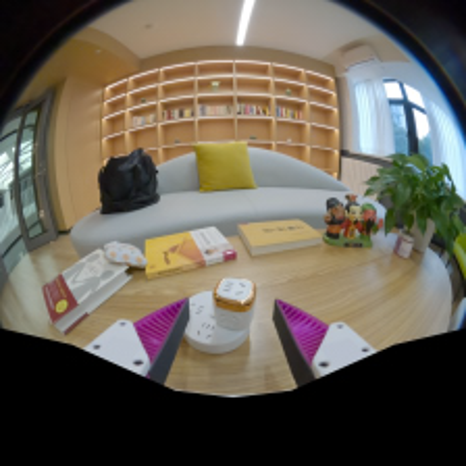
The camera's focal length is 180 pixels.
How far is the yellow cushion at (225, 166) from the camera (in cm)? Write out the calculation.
Real size ≈ 34.6 cm
Opposite edges: (197, 168), (247, 165)
Size in the image = √((247 − 197)² + (168 − 165)²) = 50 px
Depth = focal length × real size ÷ size in the image = 180 × 34.6 ÷ 50 = 124.6 cm
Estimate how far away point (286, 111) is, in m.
2.285
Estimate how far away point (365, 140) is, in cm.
209.7
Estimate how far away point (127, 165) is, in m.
0.771
